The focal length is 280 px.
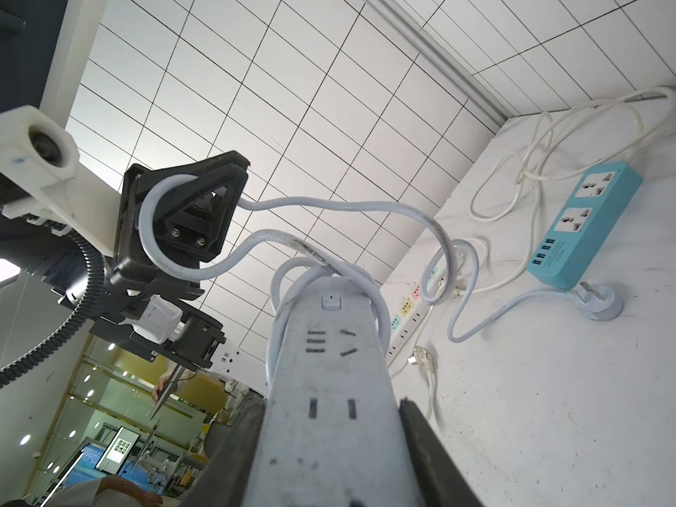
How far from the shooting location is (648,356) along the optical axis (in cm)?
26.8

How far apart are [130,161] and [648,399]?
1035mm

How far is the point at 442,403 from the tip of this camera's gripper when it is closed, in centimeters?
42.2

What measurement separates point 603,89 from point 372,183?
0.479 meters

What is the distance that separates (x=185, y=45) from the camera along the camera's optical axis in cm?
67.7

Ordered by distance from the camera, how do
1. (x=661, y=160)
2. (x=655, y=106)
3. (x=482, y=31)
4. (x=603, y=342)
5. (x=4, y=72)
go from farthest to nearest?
(x=4, y=72)
(x=482, y=31)
(x=655, y=106)
(x=661, y=160)
(x=603, y=342)

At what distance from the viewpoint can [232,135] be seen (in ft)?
2.446

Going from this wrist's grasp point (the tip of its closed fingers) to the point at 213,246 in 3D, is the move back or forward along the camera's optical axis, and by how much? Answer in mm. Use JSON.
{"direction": "forward", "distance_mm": 142}

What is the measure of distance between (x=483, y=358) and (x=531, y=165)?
0.363m

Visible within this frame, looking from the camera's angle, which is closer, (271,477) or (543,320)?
(271,477)

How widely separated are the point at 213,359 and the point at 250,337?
36.8 centimetres

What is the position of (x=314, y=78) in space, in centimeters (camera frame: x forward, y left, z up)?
(71.2, 6.1, 41.1)

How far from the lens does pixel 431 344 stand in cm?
54.0

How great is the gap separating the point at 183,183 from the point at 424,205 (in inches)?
28.71

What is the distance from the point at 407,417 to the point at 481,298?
462mm

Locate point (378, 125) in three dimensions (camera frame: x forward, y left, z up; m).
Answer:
(0.753, -0.106, 0.317)

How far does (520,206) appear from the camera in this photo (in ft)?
1.705

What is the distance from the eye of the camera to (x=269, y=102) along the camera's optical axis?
2.378 feet

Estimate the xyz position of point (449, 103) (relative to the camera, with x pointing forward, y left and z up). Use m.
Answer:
(0.740, -0.290, 0.365)

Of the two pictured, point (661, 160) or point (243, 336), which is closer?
point (661, 160)

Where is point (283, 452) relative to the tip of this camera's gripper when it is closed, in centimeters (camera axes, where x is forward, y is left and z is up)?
(-1.7, 1.4, -0.1)

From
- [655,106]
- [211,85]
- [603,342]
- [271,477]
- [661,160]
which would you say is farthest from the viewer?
[211,85]

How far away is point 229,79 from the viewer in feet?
2.310

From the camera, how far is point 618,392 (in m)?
0.274

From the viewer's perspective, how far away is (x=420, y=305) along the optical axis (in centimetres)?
58.8

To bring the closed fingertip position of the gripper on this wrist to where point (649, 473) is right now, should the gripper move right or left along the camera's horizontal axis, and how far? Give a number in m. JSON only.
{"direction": "right", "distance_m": 0.251}
